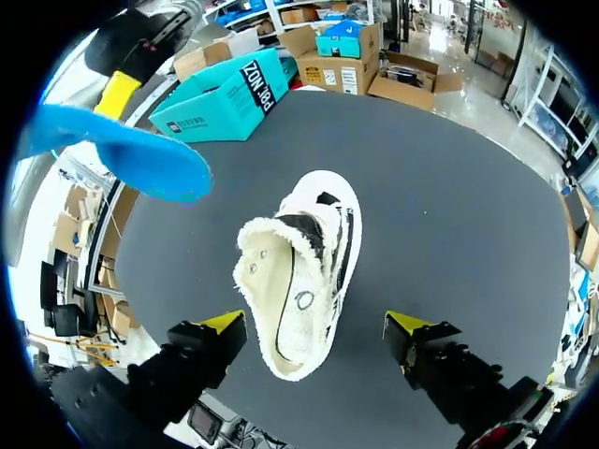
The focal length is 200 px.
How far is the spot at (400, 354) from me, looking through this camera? About 8 centimeters.
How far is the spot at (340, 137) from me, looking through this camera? About 33 centimeters.
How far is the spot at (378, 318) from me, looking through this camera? About 22 centimeters.
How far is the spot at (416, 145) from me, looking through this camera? About 29 centimeters.
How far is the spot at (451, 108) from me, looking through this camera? About 123 centimeters.
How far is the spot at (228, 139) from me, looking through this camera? About 38 centimeters.
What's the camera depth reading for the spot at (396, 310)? The spot at (396, 310) sits about 22 centimeters away.
